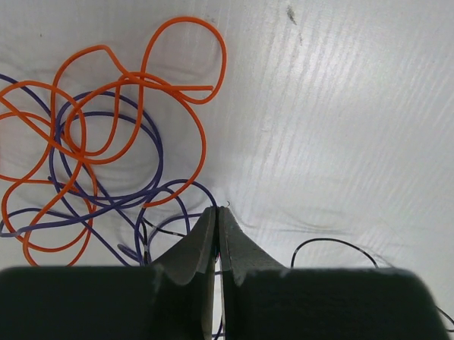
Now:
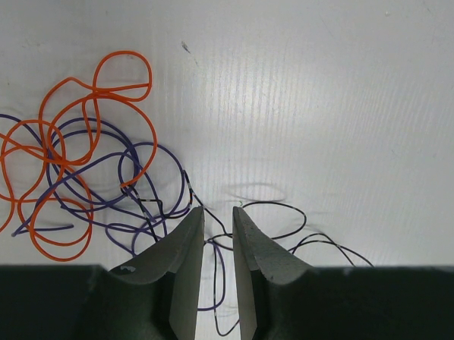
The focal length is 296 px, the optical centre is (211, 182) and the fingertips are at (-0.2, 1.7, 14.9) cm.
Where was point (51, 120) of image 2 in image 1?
[72, 95]
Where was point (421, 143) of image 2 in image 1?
out of view
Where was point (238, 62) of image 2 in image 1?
[359, 47]
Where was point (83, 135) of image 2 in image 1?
[108, 118]
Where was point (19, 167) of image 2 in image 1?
[13, 137]
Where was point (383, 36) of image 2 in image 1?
out of view
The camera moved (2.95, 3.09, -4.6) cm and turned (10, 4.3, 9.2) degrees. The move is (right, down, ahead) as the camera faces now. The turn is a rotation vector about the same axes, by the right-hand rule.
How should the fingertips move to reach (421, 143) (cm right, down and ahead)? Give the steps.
Match in image 1: out of view, so can't triangulate
Depth ~ 22.6 cm
Right of the camera ~ 16.6 cm
Down from the camera ~ -3.1 cm
Offset = (right, down, depth) - fingertips = (16.6, -3.1, 22.6) - (-0.2, 1.7, 14.9) = (16.8, -4.8, 7.7) cm
Between the fingers? no
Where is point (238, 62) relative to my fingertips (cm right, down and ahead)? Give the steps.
Match in image 1: (359, 47)
Lens distortion: small
Corrected for the turn = (359, 47) rotated by (-10, -4.3, -9.2) degrees = (307, 90)
Shift in x = 307 - 238 = 69 px
Pixels from centre = 307 - 211 = 96 px
Depth = (focal length * move right - pixels from centre * move ahead) / shift = (296 * 2.95 - 96 * (-4.6)) / 69 = (873.2 - (-441.6)) / 69 = 1314.8 / 69 = 19.1 cm
Right of the camera = (x - centre x) * depth / focal length = (238 - 211) * 19.1 / 296 = 1.7 cm
Down from the camera = (y - centre y) * depth / focal length = (62 - 182) * 19.1 / 296 = -7.7 cm
Offset = (right, down, depth) - fingertips = (1.7, -7.7, 19.1) - (-0.2, 1.7, 14.9) = (1.9, -9.4, 4.2) cm
Between the fingers? no
